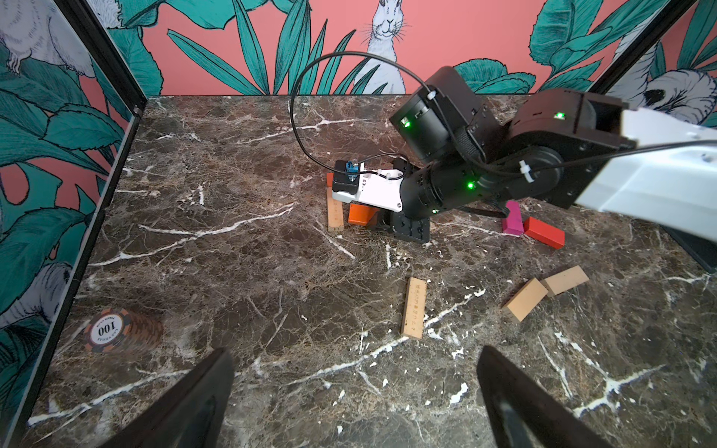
Tell me the gap between the fingertips and the tan block at pixel (534,291). 40 cm
By how much should the gripper move forward to bring its tips level with the magenta block at pixel (511,223)? 32 cm
If the gripper moves 16 cm in the direction it points, is it still short of the orange block at pixel (362,212), or not? Return a boolean. true
